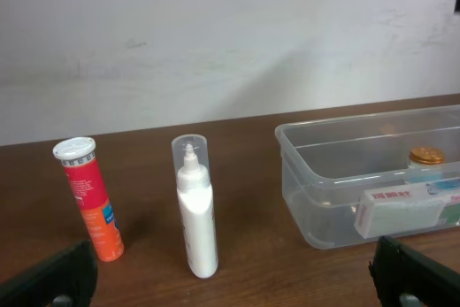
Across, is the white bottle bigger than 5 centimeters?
no
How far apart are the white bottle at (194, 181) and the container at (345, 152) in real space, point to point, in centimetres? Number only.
24.4
